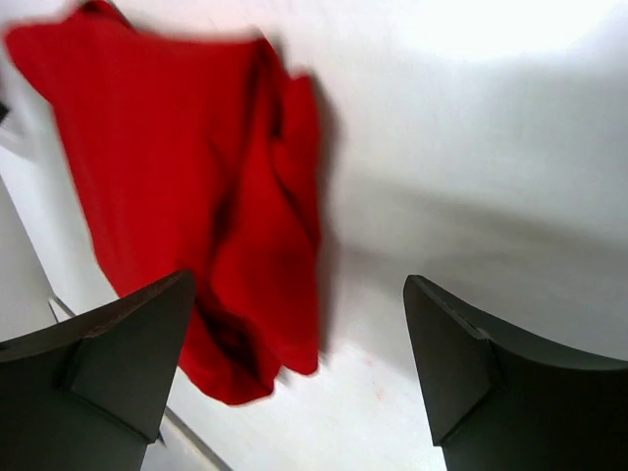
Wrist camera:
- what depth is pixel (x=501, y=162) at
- 11.8 cm.
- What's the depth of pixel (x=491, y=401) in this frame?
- 7.9 cm.
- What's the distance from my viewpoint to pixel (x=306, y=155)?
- 14.9 cm.
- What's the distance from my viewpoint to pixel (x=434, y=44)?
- 11.7 cm.
